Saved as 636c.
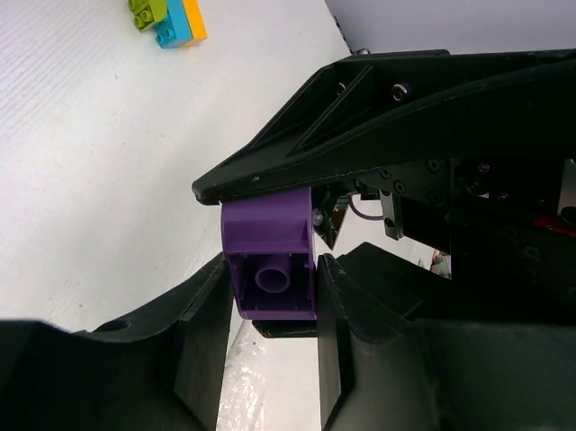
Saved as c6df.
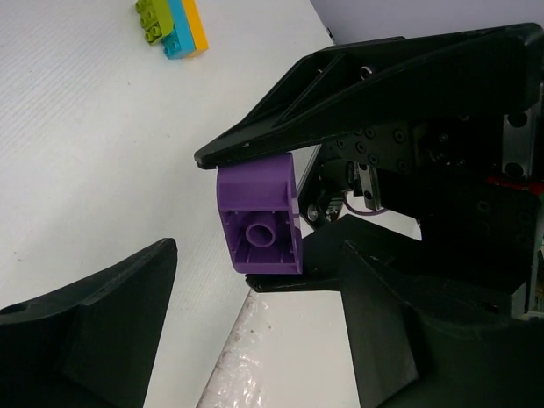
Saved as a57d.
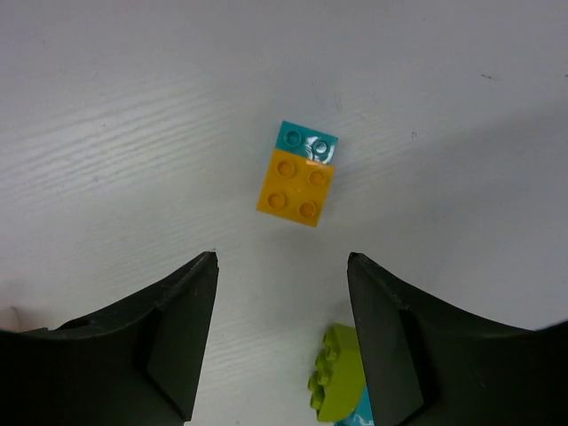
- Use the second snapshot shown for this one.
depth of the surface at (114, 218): 13.9 inches
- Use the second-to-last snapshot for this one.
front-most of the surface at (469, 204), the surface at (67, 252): the surface at (469, 204)
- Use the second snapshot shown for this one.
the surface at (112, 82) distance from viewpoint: 14.0 inches
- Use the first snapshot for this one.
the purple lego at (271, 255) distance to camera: 5.3 inches
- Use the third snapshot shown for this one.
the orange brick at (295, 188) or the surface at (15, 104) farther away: the surface at (15, 104)
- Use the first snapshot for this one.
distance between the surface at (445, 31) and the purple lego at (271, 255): 25.7 inches
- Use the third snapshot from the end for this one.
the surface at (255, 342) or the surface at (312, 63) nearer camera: the surface at (255, 342)
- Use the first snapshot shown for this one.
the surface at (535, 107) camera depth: 3.4 inches
